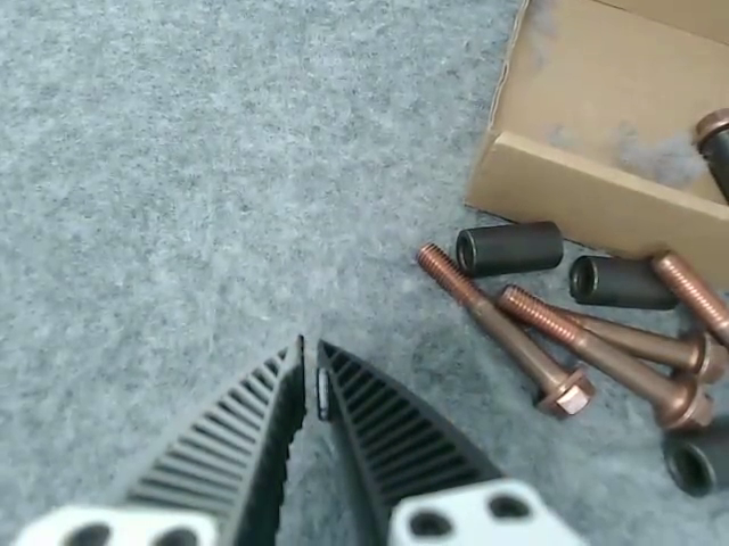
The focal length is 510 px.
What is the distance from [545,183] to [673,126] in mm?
99

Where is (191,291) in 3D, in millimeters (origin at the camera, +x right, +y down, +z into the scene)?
(-59, 5, 177)

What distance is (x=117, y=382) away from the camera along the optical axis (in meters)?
0.161

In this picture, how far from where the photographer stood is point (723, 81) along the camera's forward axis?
23.9 cm

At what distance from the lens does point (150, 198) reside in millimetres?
193

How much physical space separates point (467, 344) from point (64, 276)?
141 millimetres

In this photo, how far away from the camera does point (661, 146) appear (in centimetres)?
22.0

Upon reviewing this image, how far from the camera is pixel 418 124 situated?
0.219m

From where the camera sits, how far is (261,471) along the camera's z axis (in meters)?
0.090

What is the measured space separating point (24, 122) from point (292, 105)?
0.107m

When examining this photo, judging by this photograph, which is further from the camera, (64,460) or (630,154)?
(630,154)

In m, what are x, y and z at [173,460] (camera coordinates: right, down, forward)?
(-0.034, 0.032, 0.092)

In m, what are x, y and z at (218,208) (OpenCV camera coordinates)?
(-0.055, -0.027, 0.196)

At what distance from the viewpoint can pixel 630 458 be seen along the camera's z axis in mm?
158

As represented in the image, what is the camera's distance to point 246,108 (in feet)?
0.710

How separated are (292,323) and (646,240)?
0.125 metres

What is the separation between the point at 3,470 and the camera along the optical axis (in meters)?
0.149

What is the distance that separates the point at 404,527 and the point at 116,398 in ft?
0.390

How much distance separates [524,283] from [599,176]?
0.144ft

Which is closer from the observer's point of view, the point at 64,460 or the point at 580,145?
the point at 64,460
